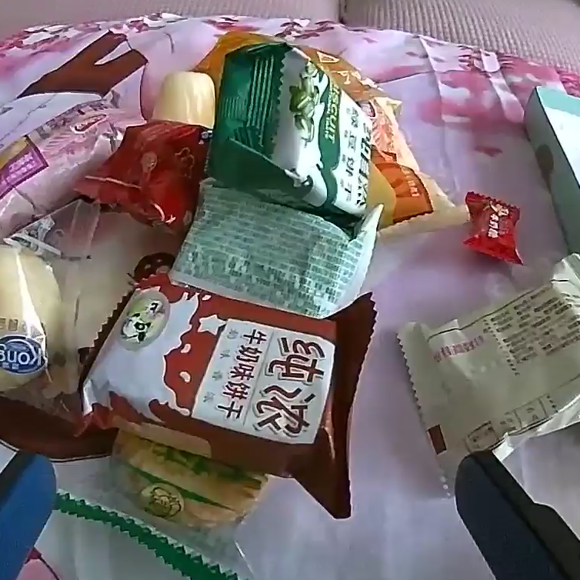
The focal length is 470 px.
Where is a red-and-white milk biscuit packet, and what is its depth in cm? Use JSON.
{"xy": [231, 381], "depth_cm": 11.9}
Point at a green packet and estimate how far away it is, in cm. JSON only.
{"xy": [291, 142], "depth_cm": 12.4}
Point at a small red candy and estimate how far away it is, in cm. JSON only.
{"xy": [496, 218], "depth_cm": 18.8}
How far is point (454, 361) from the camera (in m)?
0.150
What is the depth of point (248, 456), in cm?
11.5
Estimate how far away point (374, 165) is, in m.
0.180
